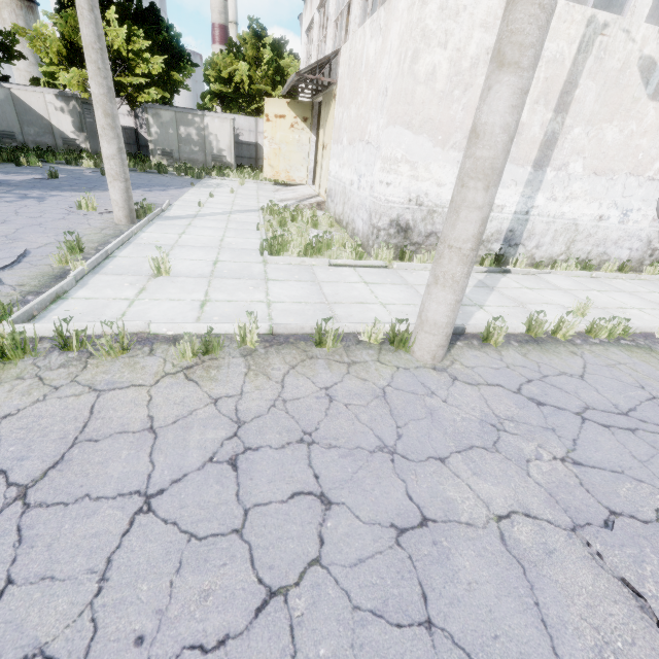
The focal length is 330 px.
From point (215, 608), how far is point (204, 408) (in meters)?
1.67

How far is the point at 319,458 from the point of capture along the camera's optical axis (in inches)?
112

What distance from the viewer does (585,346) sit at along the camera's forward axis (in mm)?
5340

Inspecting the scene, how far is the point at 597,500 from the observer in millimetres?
2779

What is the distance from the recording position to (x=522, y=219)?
8680 mm

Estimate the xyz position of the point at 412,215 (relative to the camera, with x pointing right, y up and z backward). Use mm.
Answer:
(2020, 2773, -8031)

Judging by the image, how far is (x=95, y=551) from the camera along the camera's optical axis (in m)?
2.04

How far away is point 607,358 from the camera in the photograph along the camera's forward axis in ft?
16.6

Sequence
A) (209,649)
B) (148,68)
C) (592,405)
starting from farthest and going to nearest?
(148,68), (592,405), (209,649)

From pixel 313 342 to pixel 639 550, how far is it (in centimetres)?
345

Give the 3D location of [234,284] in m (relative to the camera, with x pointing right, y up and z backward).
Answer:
(-1.72, 0.81, -5.94)

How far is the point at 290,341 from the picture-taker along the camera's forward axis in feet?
14.6

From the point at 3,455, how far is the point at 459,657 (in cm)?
340

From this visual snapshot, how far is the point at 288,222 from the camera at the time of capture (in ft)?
36.2

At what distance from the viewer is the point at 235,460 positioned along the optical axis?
2725 mm

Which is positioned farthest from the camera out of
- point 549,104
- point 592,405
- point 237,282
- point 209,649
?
point 549,104

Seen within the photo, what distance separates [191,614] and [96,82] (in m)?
9.80

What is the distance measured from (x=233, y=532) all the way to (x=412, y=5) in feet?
29.0

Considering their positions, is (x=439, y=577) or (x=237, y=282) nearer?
(x=439, y=577)

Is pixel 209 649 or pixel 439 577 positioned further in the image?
pixel 439 577

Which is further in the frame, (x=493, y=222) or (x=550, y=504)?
(x=493, y=222)

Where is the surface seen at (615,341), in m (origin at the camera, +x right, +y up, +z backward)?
(4.89, -0.20, -5.64)

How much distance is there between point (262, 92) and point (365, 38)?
67.2 feet
